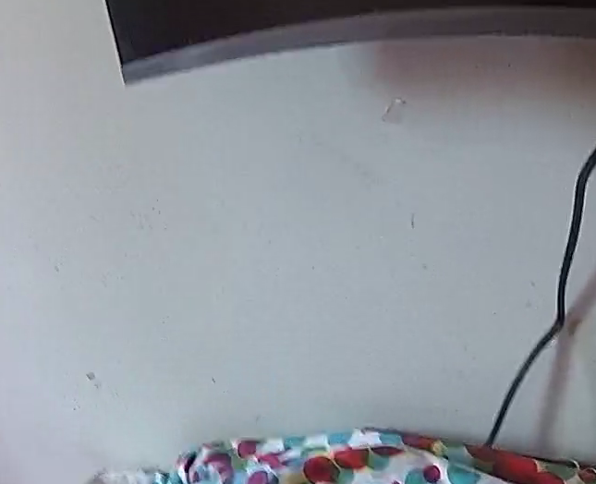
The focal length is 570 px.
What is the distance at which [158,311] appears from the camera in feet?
1.75

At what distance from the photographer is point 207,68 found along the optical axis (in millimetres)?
425

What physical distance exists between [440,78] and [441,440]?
0.28 meters

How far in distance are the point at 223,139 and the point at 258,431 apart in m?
0.28

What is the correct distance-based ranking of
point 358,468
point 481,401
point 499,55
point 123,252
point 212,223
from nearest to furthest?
point 499,55 → point 358,468 → point 481,401 → point 212,223 → point 123,252

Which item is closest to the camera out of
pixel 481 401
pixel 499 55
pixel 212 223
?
pixel 499 55

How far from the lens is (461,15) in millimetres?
247

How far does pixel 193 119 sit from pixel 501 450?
1.135ft

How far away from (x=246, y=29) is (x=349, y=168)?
14.3cm

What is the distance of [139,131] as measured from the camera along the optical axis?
1.540ft

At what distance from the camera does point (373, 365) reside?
1.473 ft

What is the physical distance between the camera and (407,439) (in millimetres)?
415

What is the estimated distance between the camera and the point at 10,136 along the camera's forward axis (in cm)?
53.5

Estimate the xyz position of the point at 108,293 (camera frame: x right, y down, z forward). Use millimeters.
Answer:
(-190, 47, 551)

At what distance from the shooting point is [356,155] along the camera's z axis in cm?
40.0

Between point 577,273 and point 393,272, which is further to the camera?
point 393,272

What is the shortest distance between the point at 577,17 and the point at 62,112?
0.43 m

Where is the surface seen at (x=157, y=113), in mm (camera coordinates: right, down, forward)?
(-111, -111, 455)

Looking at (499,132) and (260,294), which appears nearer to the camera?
(499,132)

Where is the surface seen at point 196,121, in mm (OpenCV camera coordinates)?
(-77, -99, 445)

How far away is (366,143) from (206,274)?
0.19 meters

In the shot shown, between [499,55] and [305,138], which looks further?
[305,138]

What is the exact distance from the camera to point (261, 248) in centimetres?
45.9
